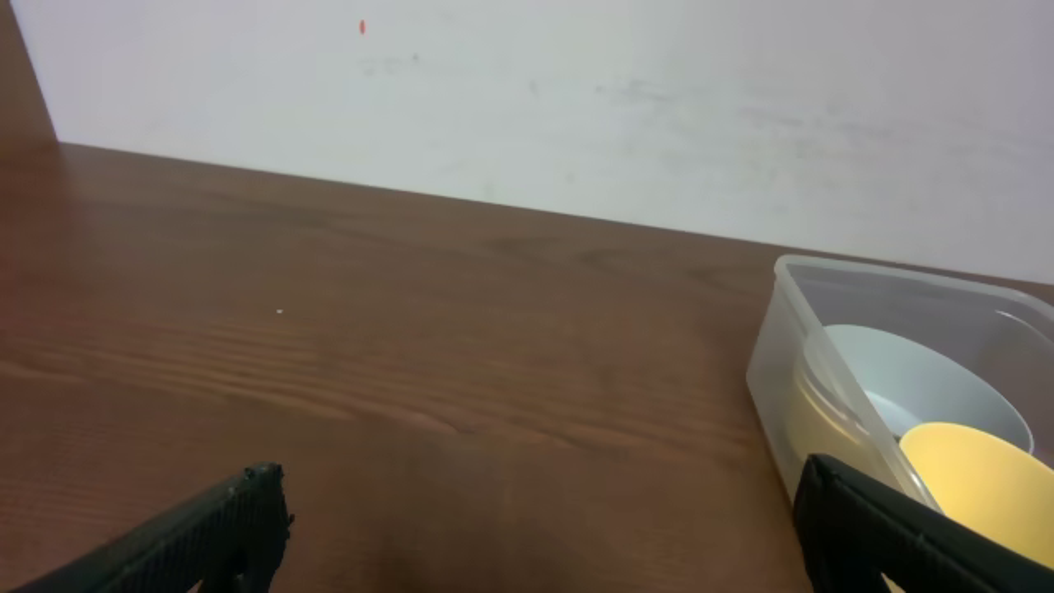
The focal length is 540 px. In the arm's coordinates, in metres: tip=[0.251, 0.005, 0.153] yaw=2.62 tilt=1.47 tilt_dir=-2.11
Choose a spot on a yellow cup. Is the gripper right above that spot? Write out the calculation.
Yellow cup: pixel (990, 483)
Spot straight below the gripper: below the picture
Error right in the picture ≈ 0.223 m
Error up in the picture ≈ 0.096 m
Picture right, in the arm's axes = (cos(yaw), sin(yaw)) = (cos(2.62), sin(2.62)) = (-0.867, 0.498)
Picture up, in the arm's axes = (-sin(yaw), cos(yaw)) = (-0.498, -0.867)
Move = error right × picture right + error up × picture up = 0.223 × (-0.867, 0.498) + 0.096 × (-0.498, -0.867) = (-0.241, 0.028) m
Target = tip + move = (0.251, 0.005) + (-0.241, 0.028) = (0.010, 0.033) m
Distance to move = √((-0.241)² + 0.028²) = 0.243 m
Lined up (within 0.02 m)? 0.243 ≥ 0.02, so no
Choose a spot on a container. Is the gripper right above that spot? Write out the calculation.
Container: pixel (982, 323)
Spot straight below the gripper: below the picture
Error right in the picture ≈ 0.336 m
Error up in the picture ≈ 0.247 m
Picture right, in the arm's axes = (cos(yaw), sin(yaw)) = (cos(2.62), sin(2.62)) = (-0.867, 0.498)
Picture up, in the arm's axes = (-sin(yaw), cos(yaw)) = (-0.498, -0.867)
Move = error right × picture right + error up × picture up = 0.336 × (-0.867, 0.498) + 0.247 × (-0.498, -0.867) = (-0.414, -0.047) m
Target = tip + move = (0.251, 0.005) + (-0.414, -0.047) = (-0.163, -0.042) m
Distance to move = √((-0.414)² + (-0.047)²) = 0.417 m
Lined up (within 0.02 m)? 0.417 ≥ 0.02, so no
